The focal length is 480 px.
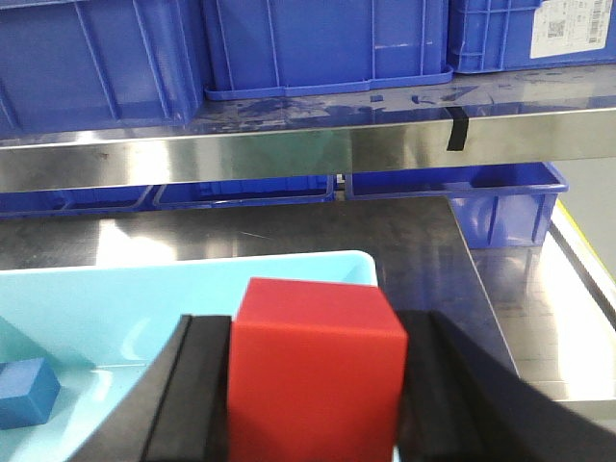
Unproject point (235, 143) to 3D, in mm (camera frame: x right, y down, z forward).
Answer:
(-82, -82, 544)

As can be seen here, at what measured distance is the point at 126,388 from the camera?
381mm

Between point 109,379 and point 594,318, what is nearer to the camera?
point 109,379

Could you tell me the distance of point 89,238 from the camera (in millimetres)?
576

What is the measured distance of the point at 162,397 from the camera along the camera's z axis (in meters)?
0.080

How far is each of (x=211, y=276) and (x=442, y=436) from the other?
296 mm

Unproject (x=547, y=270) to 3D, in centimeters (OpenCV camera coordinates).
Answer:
(52.5, 12.1, 104.6)

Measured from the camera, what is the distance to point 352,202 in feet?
1.947

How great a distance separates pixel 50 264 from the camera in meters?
0.536

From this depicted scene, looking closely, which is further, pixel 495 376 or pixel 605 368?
pixel 605 368

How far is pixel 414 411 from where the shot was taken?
0.081 meters

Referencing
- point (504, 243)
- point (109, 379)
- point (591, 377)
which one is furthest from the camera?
point (504, 243)

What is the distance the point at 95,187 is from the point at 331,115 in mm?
299

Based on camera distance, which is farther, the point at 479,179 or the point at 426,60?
the point at 479,179

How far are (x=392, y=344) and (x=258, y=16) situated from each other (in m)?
0.639

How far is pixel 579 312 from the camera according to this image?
940mm

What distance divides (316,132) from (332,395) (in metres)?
0.459

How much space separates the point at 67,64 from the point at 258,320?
0.594 m

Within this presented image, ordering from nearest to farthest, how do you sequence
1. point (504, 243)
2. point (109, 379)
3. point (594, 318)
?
point (109, 379) → point (594, 318) → point (504, 243)

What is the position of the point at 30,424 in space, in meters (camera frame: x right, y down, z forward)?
(-0.206, 0.156, 0.357)

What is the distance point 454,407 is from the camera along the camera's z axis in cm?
8.0

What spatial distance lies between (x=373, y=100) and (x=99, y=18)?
0.342 metres

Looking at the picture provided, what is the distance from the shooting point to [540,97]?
57.2cm
